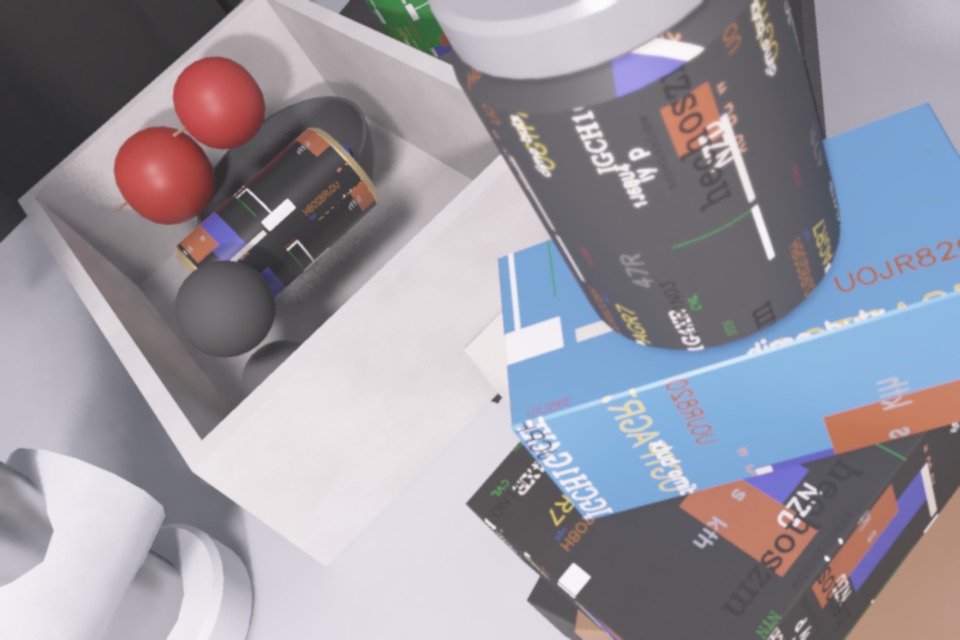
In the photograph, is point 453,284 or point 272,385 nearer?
point 272,385

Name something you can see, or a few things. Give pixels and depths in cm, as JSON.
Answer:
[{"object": "ball", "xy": [225, 308], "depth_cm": 52.4}]

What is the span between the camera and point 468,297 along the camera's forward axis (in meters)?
0.515

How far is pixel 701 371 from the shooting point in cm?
25.6

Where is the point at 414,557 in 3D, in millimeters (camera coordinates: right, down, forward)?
(-36, 131, 521)

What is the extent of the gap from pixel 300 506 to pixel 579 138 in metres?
0.363

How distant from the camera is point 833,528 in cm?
27.9

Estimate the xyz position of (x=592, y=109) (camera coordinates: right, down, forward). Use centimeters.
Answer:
(2.3, -4.2, 19.0)

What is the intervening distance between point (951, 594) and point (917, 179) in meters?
0.140

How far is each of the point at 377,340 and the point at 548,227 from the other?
261mm

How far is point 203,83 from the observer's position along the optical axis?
650 mm

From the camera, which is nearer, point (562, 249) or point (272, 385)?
point (562, 249)

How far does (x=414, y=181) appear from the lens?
71.7cm

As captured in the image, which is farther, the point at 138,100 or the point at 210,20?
the point at 210,20

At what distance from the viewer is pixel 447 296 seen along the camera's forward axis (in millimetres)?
505

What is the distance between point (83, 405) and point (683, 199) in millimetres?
647

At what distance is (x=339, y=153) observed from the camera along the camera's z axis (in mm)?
590

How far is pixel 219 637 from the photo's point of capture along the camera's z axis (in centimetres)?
51.8
